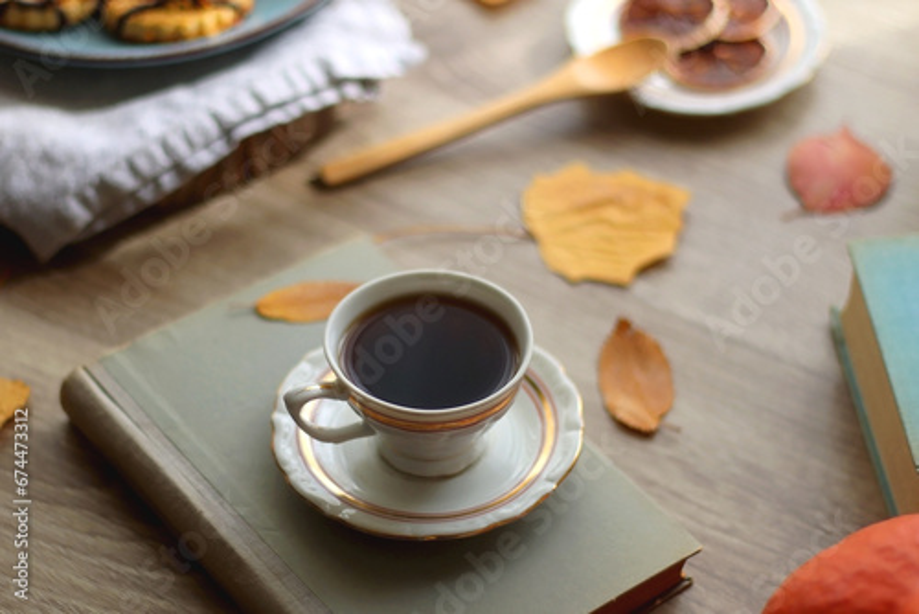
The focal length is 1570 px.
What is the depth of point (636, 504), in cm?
54.9
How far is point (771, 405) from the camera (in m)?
0.61
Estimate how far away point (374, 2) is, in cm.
77.6
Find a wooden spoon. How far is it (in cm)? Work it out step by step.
Location: (537, 94)
Edge pixels: (317, 179), (666, 46)
Apparent size = sqrt((666 - 317)^2 + (179 - 46)^2) = 373 px
True size ≈ 17.9 cm
Depth = focal length * true size / apparent size = 1570 * 17.9 / 373 = 75.3 cm
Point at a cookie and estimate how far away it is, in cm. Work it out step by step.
Location: (721, 65)
Edge pixels: (668, 72), (771, 56)
Apparent size = sqrt((771 - 668)^2 + (72 - 56)^2) = 104 px
True size ≈ 5.1 cm
Depth = focal length * true size / apparent size = 1570 * 5.1 / 104 = 77.0 cm
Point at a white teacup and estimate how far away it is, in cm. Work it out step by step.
Location: (421, 366)
Edge pixels: (300, 427), (526, 315)
Apparent size = sqrt((526 - 300)^2 + (427 - 315)^2) = 252 px
True size ≈ 8.8 cm
Depth = focal length * true size / apparent size = 1570 * 8.8 / 252 = 54.8 cm
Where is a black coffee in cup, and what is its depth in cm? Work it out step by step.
Location: (431, 352)
Edge pixels: (342, 352), (517, 353)
Apparent size = sqrt((517 - 342)^2 + (353 - 352)^2) = 175 px
True size ≈ 6.1 cm
Depth = focal length * true size / apparent size = 1570 * 6.1 / 175 = 54.7 cm
